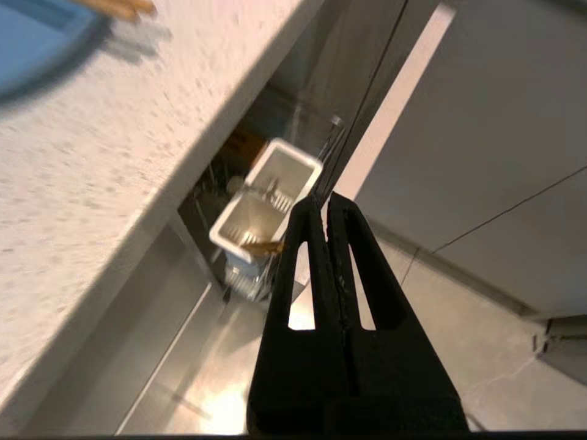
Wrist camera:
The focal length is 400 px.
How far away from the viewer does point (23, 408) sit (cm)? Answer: 20.5 centimeters.
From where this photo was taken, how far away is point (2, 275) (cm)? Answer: 20.6 centimeters.
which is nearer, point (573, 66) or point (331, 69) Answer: Point (573, 66).
